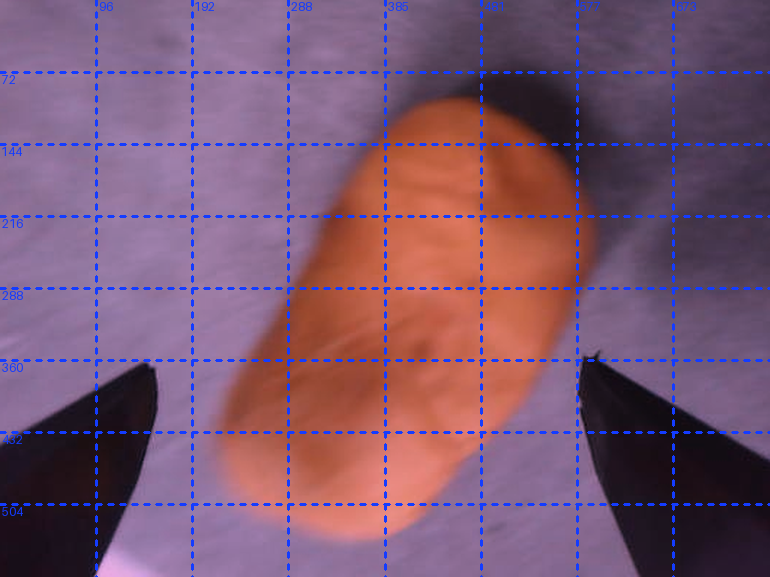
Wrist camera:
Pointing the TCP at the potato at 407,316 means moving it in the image up.
